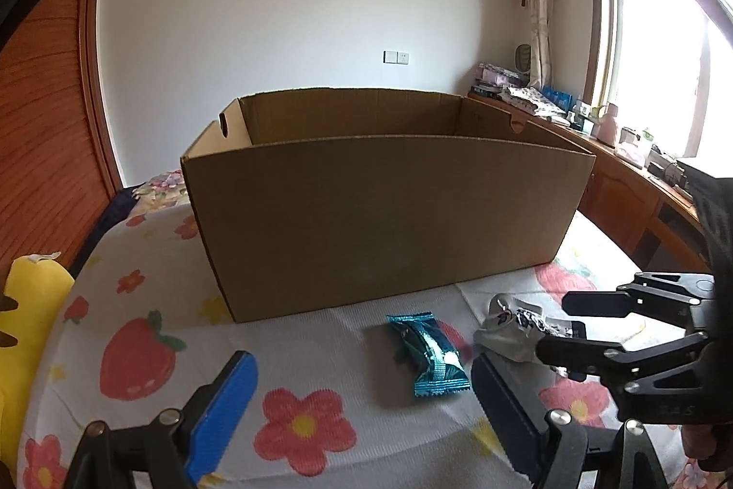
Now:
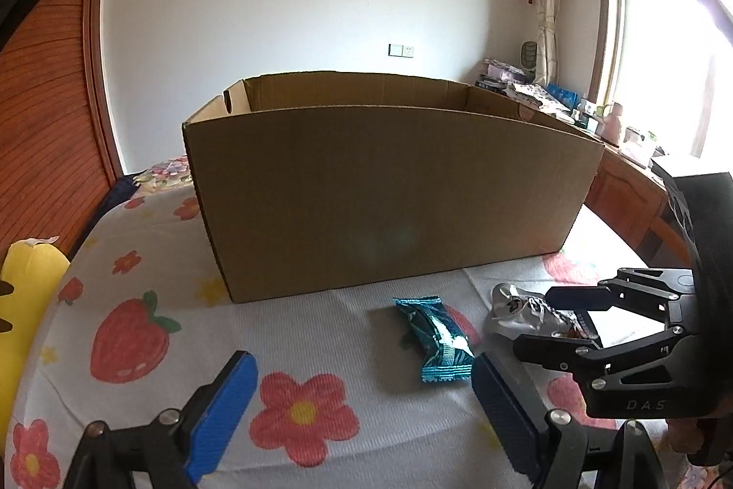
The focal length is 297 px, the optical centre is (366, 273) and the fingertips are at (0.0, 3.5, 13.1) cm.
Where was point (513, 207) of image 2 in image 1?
[502, 223]
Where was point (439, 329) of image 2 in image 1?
[430, 346]
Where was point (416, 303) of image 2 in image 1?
[409, 320]
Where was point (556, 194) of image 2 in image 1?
[547, 208]
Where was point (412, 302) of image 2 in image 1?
[406, 319]
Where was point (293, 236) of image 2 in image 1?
[289, 260]
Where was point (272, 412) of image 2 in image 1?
[275, 426]
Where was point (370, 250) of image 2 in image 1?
[365, 269]
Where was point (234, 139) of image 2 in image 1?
[232, 173]
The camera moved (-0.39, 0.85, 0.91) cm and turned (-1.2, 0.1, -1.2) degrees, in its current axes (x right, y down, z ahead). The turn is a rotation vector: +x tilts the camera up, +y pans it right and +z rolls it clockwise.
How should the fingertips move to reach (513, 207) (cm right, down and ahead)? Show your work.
In image 1: (502, 223)
Lens distortion: too large to triangulate
Estimated depth: about 19.2 cm
Right of the camera: about 10.6 cm
Down from the camera: about -4.8 cm
Offset = (right, down, depth) - fingertips = (10.6, -4.8, 19.2) - (0.0, 3.5, 13.1) = (10.6, -8.3, 6.1) cm
Between the fingers? no
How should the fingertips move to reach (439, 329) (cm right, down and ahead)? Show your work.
In image 1: (430, 346)
Lens distortion: small
With the camera's turn undone = (430, 346) rotated by (1.2, -0.1, 1.2) degrees = (428, 341)
Parallax in y = 341 - 329 = 12 px
Pixels from centre = 341 - 273 = 68 px
Depth = (focal length * move down - pixels from centre * move ahead) / parallax = (297 * 0.85 - 68 * 0.91) / 12 = (252.45 - 61.88) / 12 = 190.57 / 12 = 15.9 cm
Right of the camera: about 4.0 cm
Down from the camera: about 3.1 cm
Offset = (right, down, depth) - fingertips = (4.0, 3.1, 15.9) - (0.0, 3.5, 13.1) = (4.0, -0.4, 2.8) cm
Between the fingers? no
